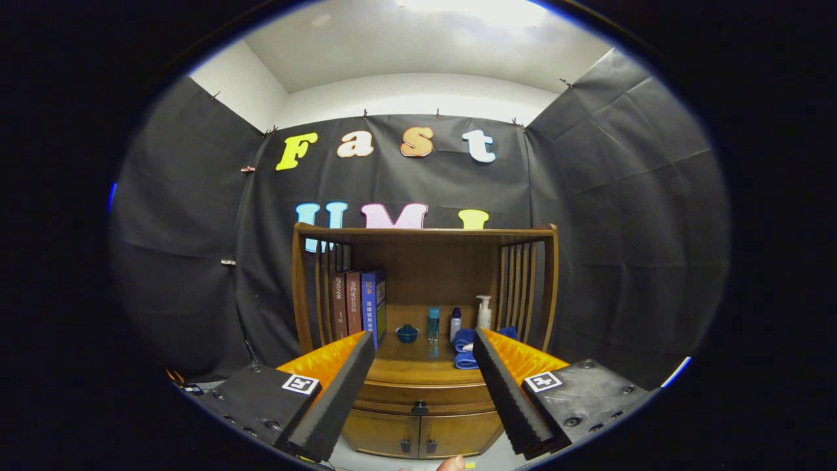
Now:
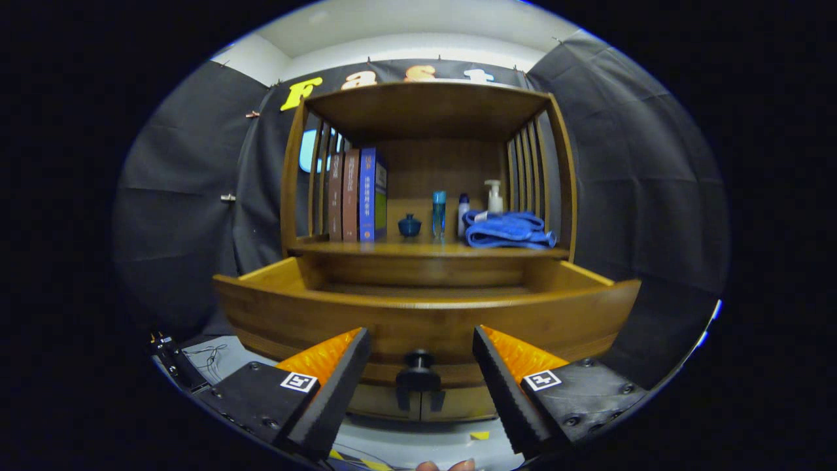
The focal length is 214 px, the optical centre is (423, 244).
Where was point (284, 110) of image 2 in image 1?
[279, 170]
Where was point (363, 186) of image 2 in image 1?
[365, 308]
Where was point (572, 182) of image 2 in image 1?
[549, 328]
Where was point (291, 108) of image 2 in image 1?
[287, 169]
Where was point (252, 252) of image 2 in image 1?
[255, 315]
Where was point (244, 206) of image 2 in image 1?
[244, 271]
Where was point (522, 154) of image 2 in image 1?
[513, 267]
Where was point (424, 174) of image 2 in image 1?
[421, 281]
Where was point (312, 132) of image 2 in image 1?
[310, 205]
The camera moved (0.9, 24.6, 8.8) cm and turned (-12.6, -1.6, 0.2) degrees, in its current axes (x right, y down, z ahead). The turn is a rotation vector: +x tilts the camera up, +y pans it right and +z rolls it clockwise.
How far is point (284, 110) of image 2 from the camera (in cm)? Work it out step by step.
Match in image 1: (279, 170)
Lens distortion: too large to triangulate
Depth by eye ≈ 94.5 cm
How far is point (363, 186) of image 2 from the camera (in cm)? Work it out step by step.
Match in image 1: (365, 308)
Lens distortion: too large to triangulate
Depth by eye ≈ 51.7 cm
